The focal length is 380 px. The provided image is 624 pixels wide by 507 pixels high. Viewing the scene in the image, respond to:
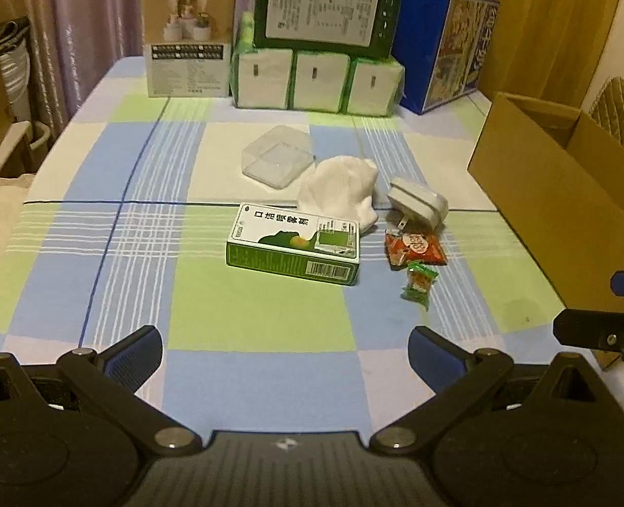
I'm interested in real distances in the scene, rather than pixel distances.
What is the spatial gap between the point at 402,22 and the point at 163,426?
0.642m

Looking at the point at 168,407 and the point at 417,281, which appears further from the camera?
the point at 417,281

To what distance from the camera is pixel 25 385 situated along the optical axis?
0.063 m

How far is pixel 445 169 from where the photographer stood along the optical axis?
50.2 cm

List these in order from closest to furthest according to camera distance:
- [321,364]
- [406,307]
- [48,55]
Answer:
[321,364] < [406,307] < [48,55]

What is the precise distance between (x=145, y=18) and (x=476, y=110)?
0.624m

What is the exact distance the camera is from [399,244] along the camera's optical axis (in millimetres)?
368

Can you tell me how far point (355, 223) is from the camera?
35.7 cm

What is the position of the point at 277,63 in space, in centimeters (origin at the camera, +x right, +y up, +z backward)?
(-4.6, 26.8, -48.6)

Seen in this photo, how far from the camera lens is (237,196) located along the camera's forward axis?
0.402 metres

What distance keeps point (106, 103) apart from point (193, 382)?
0.475 meters

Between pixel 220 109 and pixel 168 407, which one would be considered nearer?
pixel 168 407

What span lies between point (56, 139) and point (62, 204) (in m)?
1.437

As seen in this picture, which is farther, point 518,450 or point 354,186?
point 354,186

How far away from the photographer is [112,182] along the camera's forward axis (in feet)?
1.268

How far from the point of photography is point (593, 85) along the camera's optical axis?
2.673 ft

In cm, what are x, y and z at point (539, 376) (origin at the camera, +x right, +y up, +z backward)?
(5.9, -3.2, -8.1)

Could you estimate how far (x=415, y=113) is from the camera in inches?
24.00

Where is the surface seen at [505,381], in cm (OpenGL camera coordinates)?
(4.9, -3.2, -8.2)

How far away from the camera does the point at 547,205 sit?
370 mm

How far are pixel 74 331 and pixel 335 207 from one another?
0.268 meters

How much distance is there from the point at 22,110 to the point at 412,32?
1427mm

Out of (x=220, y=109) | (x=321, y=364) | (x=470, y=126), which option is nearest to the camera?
(x=321, y=364)
